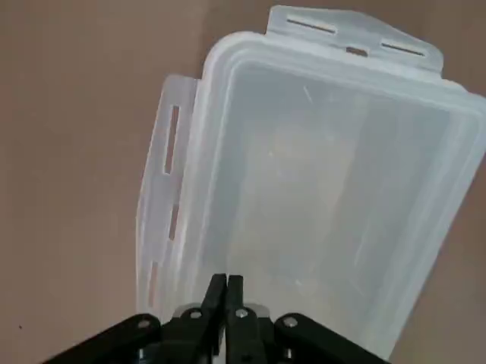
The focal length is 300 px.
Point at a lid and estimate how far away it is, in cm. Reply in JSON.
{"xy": [318, 174], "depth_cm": 27.3}
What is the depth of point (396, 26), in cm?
24.6
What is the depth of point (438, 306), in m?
0.350
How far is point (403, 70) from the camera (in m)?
0.173
